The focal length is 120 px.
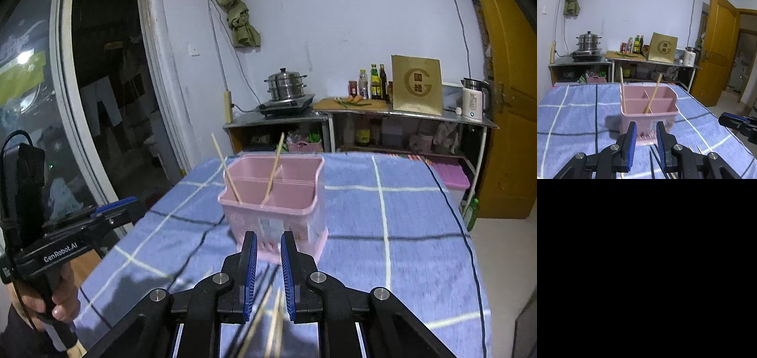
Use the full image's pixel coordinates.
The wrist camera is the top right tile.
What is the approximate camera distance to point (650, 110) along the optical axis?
29.1 cm

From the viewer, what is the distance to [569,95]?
445mm

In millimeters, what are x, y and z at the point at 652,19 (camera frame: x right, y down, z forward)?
(71, -981, 1427)

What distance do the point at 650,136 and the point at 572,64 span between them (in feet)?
3.626

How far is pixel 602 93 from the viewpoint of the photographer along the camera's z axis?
51.2 centimetres

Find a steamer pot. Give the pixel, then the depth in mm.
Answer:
(588, 41), 1085 mm

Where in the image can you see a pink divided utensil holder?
(649, 108)

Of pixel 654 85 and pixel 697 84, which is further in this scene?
pixel 697 84

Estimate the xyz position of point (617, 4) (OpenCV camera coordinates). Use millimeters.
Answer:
(-399, -1145, 1222)

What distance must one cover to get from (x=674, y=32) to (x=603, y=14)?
1.062 meters

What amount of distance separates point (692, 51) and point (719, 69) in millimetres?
747

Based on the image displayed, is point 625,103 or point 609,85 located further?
point 609,85

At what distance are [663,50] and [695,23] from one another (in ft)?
3.179

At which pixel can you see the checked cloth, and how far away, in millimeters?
(573, 113), 356 millimeters

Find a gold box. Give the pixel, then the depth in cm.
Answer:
[661, 47], 119.2 cm

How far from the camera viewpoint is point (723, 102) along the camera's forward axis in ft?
7.465

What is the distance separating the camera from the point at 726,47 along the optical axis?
57.69 inches

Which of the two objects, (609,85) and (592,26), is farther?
(592,26)

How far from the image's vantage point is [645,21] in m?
1.423

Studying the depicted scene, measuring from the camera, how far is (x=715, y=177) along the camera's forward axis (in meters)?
0.045

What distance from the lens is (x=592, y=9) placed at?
3.821ft

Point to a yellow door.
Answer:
[715, 47]
